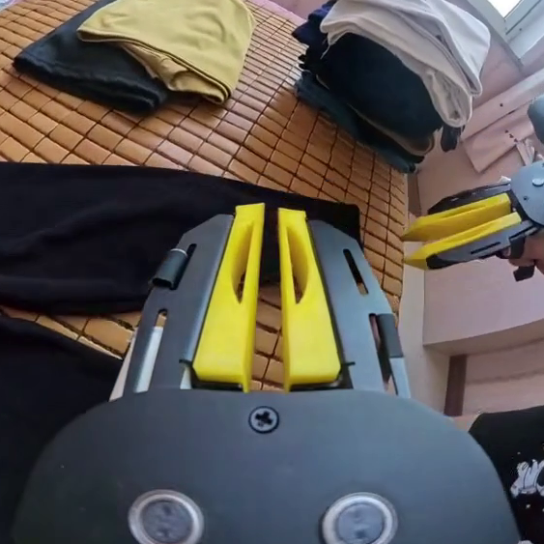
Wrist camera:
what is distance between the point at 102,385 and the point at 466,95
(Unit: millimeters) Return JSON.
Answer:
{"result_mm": 536}
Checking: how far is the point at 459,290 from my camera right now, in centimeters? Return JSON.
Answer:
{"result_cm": 98.1}
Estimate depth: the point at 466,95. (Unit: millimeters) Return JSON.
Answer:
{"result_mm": 247}
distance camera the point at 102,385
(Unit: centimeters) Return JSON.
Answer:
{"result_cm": 22.9}
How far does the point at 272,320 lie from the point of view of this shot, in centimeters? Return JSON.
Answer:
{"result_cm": 32.4}
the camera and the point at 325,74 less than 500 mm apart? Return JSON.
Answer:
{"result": true}
